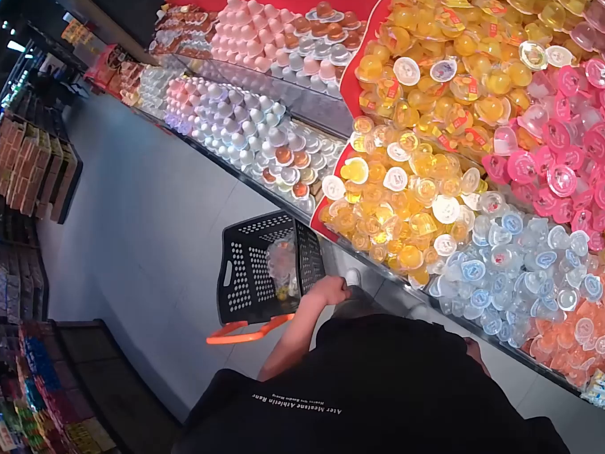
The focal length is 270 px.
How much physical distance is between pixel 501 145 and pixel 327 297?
0.477 meters

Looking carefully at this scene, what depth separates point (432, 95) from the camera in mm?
408

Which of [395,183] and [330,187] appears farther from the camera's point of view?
[330,187]

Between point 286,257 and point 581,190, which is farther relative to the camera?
point 286,257

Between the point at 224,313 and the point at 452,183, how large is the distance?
0.985 metres

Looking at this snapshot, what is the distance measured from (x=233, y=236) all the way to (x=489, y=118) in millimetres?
1182

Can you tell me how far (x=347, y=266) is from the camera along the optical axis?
5.313 ft

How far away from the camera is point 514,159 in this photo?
339 millimetres

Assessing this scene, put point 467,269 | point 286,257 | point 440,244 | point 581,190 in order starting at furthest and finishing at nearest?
point 286,257
point 440,244
point 467,269
point 581,190

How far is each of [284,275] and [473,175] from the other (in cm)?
120.8

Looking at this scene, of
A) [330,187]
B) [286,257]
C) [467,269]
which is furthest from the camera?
[286,257]

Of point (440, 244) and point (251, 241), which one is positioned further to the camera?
point (251, 241)

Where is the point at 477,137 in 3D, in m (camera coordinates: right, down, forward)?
(0.293, -0.157, 0.379)

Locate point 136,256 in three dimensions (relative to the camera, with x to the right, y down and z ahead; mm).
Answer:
(-1301, 220, 1826)

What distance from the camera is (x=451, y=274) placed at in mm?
510

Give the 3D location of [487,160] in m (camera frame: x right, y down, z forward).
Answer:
(0.326, -0.123, 0.396)

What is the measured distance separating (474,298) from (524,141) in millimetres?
343

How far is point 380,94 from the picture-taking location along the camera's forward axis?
44.4 cm

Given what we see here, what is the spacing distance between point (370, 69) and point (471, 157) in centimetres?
24.8

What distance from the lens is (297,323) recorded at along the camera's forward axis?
1.743ft

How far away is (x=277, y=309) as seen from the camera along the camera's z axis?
1.514m

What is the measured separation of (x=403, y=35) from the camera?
1.224 feet

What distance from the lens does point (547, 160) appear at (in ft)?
1.025
